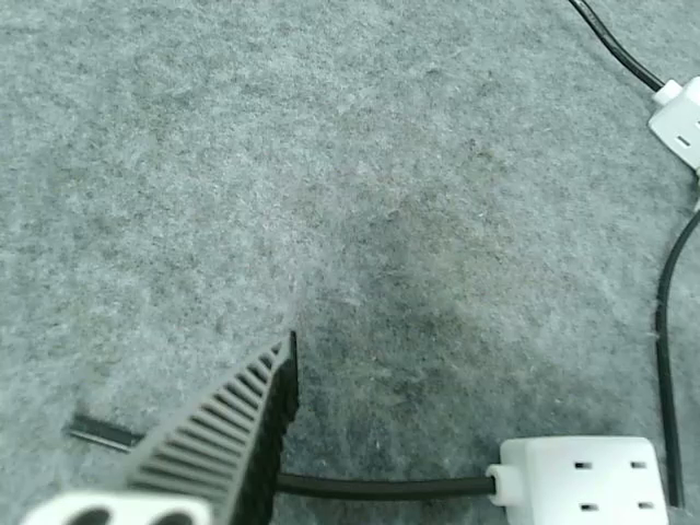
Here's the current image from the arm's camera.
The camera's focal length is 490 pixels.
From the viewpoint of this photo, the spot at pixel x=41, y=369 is fourteen centimetres away.
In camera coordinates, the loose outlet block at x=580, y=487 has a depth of fifteen centimetres.
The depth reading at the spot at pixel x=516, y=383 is eighteen centimetres.
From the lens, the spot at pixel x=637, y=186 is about twenty-three centimetres away.
